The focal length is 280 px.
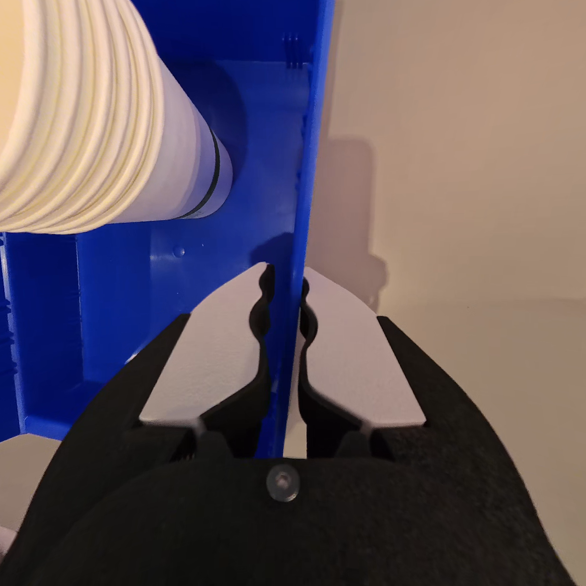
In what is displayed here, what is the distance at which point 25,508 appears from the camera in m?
0.30

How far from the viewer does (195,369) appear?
0.07 m

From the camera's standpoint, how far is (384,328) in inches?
3.55

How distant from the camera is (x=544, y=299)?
189mm

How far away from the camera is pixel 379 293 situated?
0.665 feet

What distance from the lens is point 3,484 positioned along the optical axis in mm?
296

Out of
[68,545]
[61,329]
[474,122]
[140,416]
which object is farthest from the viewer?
[61,329]

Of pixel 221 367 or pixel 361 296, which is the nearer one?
pixel 221 367

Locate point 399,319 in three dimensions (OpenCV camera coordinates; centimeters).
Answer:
(7.8, 2.0, 20.4)

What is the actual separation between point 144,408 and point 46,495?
20 millimetres

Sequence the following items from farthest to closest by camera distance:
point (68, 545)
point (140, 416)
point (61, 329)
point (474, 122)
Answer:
1. point (61, 329)
2. point (474, 122)
3. point (140, 416)
4. point (68, 545)

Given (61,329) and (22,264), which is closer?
(22,264)

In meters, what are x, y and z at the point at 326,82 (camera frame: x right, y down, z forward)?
(0.022, -0.138, 0.180)

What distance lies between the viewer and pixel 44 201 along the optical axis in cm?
7.5

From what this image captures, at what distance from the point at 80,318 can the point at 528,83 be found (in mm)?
363

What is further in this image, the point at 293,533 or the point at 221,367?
the point at 221,367

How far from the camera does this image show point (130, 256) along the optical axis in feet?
0.72

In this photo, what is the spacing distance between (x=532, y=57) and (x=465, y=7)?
0.05 m

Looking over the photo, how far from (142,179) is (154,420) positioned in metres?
0.08

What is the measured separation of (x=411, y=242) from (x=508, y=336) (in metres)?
0.09

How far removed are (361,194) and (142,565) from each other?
19.8 centimetres

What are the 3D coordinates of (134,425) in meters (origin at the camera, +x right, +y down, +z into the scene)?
(-0.035, 0.029, 0.060)

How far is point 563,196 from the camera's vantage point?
17.6 cm
